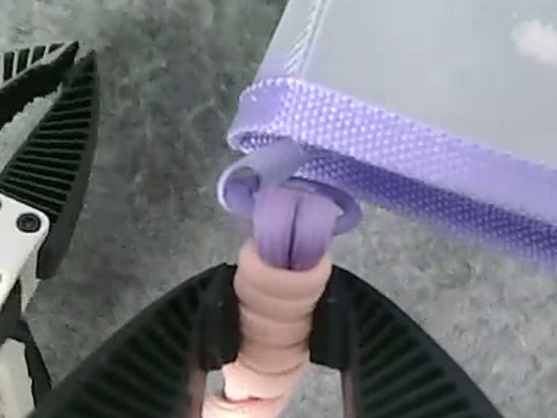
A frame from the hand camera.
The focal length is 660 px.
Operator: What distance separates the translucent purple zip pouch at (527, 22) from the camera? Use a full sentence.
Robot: The distance from the camera to the translucent purple zip pouch at (527, 22) is 213 millimeters.
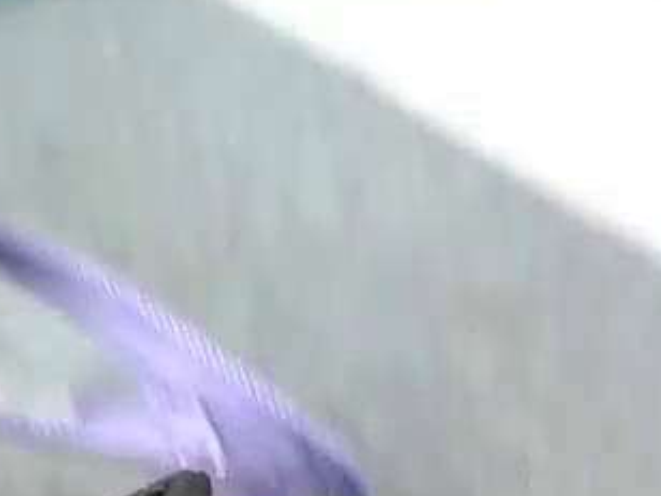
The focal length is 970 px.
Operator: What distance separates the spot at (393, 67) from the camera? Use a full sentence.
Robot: The distance from the camera to the spot at (393, 67) is 592 millimeters.
